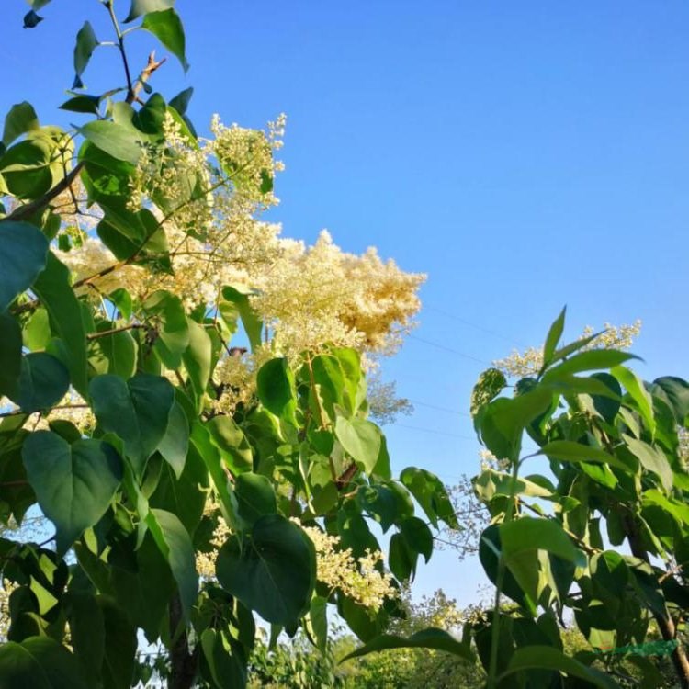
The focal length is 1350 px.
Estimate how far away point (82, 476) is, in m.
1.097
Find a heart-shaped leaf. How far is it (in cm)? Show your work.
Location: (71, 481)
Opposite edges: (54, 433), (86, 527)
Size in pixels = √((86 - 54)² + (527 - 433)²) = 99 px
Physical size ≈ 8.1 cm
Depth = focal length · physical size / size in pixels = 1350 · 8.1 / 99 = 110.5 cm
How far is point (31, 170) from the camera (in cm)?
142.2
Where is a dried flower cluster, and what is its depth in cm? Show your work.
Location: (601, 342)
Opposite edges: (496, 367), (639, 329)
Size in pixels = √((639 - 496)² + (367 - 329)²) = 148 px
Physical size ≈ 19.1 cm
Depth = focal length · physical size / size in pixels = 1350 · 19.1 / 148 = 174.2 cm
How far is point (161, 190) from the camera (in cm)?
130.1
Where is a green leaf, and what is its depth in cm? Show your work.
Location: (65, 318)
Opposite edges: (49, 254), (85, 395)
Size in pixels = √((85 - 49)² + (395 - 254)²) = 146 px
Physical size ≈ 12.1 cm
Depth = focal length · physical size / size in pixels = 1350 · 12.1 / 146 = 111.9 cm
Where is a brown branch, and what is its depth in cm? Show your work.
Location: (114, 331)
Opposite edges: (86, 337), (144, 324)
Size in pixels = √((144 - 86)² + (337 - 324)²) = 59 px
Physical size ≈ 5.5 cm
Depth = focal length · physical size / size in pixels = 1350 · 5.5 / 59 = 125.8 cm
